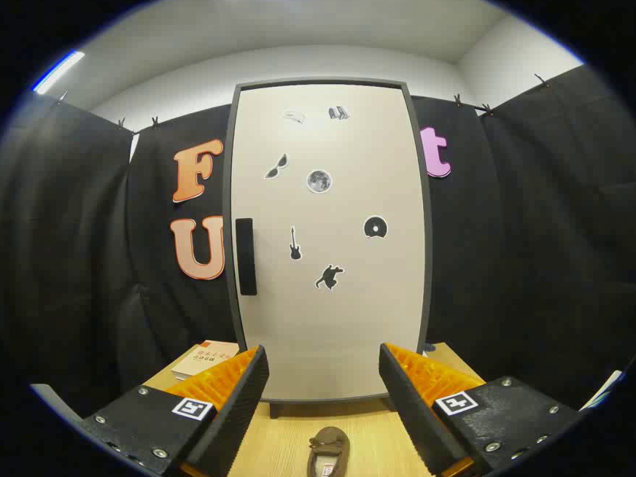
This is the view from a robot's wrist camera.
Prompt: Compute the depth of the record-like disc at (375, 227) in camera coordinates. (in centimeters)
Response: 38.8 cm

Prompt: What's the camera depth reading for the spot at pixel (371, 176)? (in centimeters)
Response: 39.2 cm

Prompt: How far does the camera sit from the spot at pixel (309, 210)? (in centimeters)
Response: 38.8 cm

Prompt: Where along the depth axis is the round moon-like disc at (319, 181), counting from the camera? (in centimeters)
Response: 39.0 cm

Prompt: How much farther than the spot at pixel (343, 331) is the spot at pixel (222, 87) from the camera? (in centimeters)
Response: 58.4 cm

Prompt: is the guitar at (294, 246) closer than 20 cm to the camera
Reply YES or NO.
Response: NO

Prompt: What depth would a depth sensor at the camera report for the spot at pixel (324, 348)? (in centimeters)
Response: 37.8 cm

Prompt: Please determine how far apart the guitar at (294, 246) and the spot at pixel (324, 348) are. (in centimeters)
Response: 21.3 cm

